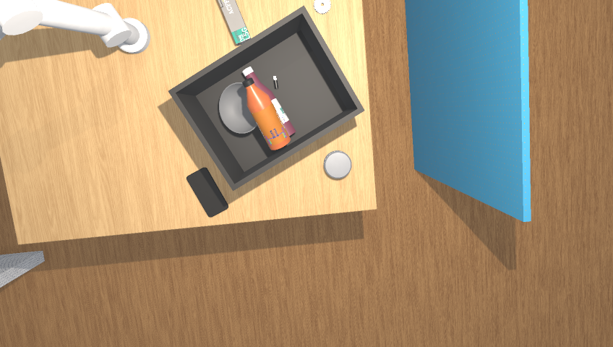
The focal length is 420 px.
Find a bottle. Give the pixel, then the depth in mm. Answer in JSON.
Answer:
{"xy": [265, 116], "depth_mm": 1125}

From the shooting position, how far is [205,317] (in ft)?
7.19

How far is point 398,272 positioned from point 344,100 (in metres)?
1.26

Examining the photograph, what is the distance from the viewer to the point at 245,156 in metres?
1.30

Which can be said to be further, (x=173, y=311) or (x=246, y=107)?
(x=173, y=311)

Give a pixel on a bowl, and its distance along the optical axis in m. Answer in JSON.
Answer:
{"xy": [236, 109], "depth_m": 1.259}

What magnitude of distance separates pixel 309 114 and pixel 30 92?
83.8 cm

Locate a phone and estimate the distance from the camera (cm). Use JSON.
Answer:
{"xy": [207, 192], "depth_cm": 130.8}

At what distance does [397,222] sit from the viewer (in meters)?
2.15

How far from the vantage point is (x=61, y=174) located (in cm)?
129.4

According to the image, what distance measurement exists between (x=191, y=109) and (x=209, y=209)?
344 mm

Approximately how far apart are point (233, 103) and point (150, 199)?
1.313 feet

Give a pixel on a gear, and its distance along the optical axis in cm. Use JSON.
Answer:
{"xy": [320, 8], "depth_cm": 123.6}

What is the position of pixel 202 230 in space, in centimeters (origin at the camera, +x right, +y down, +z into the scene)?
(-52.8, 28.7, 212.2)

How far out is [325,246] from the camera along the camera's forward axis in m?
2.15

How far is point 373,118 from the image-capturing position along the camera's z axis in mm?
2065

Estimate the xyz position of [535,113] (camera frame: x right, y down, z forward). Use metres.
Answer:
(1.137, -0.296, 2.085)

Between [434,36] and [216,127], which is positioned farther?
[434,36]

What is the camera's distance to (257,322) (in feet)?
7.23

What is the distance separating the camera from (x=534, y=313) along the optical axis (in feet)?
7.36

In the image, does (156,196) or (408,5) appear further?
(408,5)
